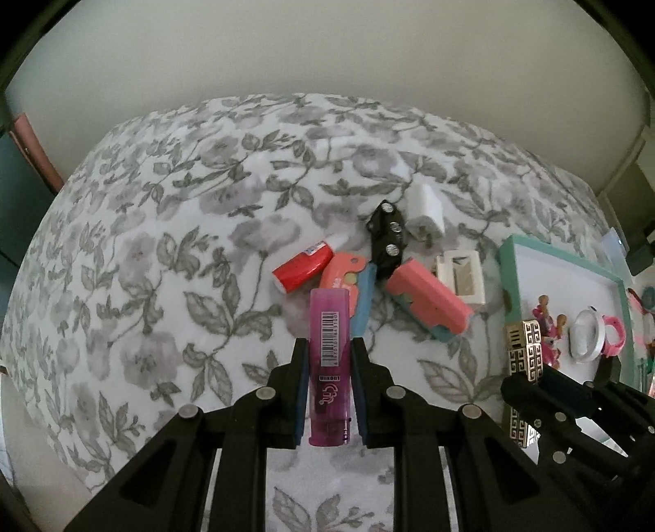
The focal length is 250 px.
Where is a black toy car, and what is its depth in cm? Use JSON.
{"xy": [390, 233], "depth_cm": 19.9}
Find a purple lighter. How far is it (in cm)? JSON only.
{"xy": [330, 364], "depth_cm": 11.3}
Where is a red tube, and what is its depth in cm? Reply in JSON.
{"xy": [303, 270], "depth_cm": 19.6}
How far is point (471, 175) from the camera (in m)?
0.26
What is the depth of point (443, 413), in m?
0.07
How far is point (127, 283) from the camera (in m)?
0.21
